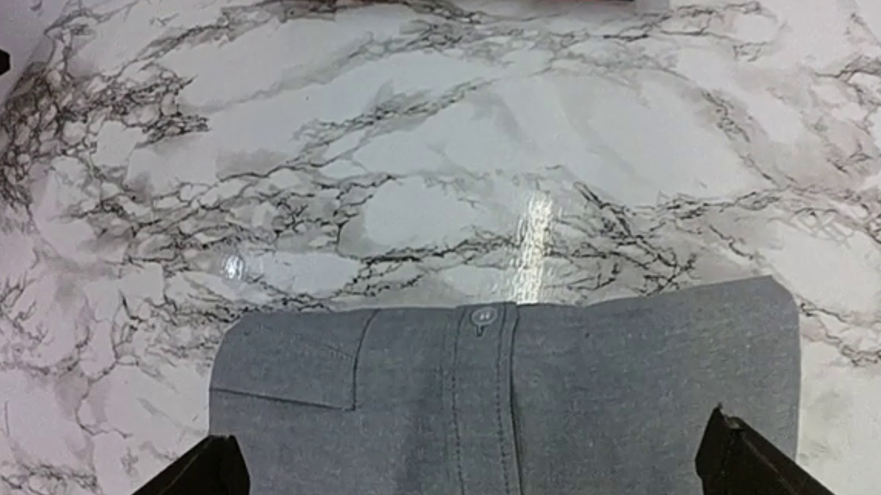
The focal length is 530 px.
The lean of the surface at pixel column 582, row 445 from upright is 87 degrees.
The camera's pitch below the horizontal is 70 degrees.
